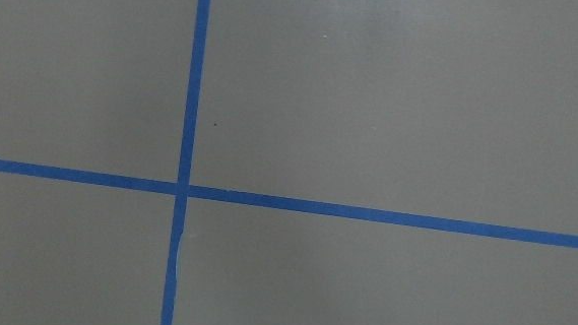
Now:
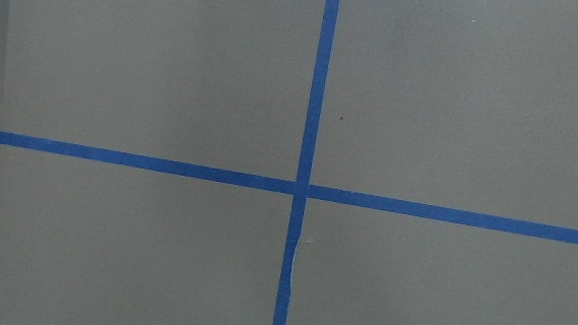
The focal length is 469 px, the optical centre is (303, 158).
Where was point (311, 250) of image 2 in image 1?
[193, 244]
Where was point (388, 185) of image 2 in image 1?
[258, 183]
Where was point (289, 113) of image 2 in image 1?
[168, 121]
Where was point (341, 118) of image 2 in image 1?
[215, 124]
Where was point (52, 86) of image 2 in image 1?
out of view
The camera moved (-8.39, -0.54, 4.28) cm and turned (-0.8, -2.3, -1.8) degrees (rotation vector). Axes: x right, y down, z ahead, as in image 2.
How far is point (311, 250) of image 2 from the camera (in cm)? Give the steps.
Same point in image 1: (193, 244)
Lens distortion: small
Corrected for the turn = (193, 244) rotated by (0.8, 2.3, 1.8) degrees = (210, 233)
Parallax in x = 210 - 311 = -101 px
Pixels from centre = 210 - 303 = -93 px
Depth = (focal length * move right - pixels from centre * move ahead) / parallax = (469 * (-8.39) - (-93) * 4.28) / (-101) = (-3934.91 - (-398.04)) / (-101) = -3536.87 / (-101) = 35.0 cm
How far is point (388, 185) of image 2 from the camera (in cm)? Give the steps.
Same point in image 1: (258, 183)
Lens distortion: small
Corrected for the turn = (258, 183) rotated by (0.8, 2.3, 1.8) degrees = (276, 175)
Parallax in x = 276 - 388 = -112 px
Pixels from centre = 276 - 303 = -27 px
Depth = (focal length * move right - pixels from centre * move ahead) / parallax = (469 * (-8.39) - (-27) * 4.28) / (-112) = (-3934.91 - (-115.56)) / (-112) = -3819.35 / (-112) = 34.1 cm
